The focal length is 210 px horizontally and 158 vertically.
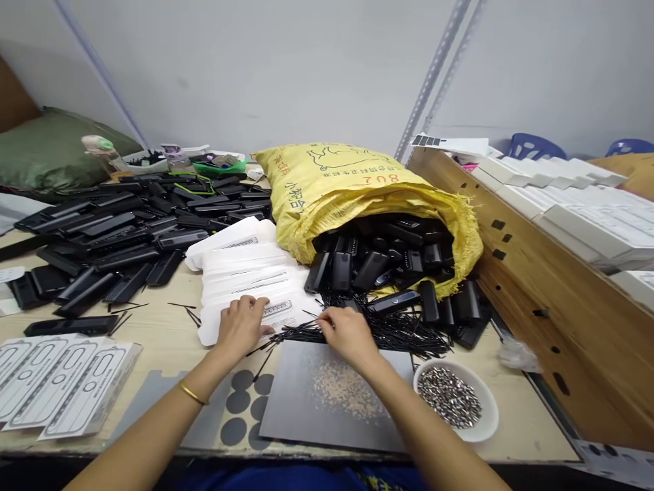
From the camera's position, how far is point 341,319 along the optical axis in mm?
326

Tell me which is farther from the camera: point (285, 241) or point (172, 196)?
point (172, 196)

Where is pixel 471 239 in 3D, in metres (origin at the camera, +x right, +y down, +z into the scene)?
(0.305, -0.018, 0.465)

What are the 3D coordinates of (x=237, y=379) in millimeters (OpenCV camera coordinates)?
(-149, 293, 353)

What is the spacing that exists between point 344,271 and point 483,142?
85.8 cm

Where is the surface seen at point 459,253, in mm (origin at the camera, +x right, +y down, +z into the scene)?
(296, 23, 491)

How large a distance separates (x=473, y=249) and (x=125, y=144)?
1.685 m

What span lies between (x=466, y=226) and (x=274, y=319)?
46.8cm

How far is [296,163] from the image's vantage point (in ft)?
2.149

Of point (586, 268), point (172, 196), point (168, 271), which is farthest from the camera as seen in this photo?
point (172, 196)

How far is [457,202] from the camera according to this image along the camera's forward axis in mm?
451

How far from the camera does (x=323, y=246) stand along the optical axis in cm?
54.0

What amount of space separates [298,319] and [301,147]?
696mm

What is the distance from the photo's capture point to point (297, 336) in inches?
16.08

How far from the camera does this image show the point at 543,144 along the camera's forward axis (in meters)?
1.186

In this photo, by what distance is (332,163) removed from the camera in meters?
0.628

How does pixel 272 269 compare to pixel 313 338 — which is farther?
pixel 272 269

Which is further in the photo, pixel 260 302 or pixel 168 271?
pixel 168 271

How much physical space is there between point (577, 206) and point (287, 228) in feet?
1.739

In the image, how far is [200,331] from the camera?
0.384 metres

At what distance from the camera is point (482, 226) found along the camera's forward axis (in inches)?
20.71

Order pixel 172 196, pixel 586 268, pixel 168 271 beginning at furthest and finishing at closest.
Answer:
1. pixel 172 196
2. pixel 168 271
3. pixel 586 268

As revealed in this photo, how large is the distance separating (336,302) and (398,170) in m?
0.507
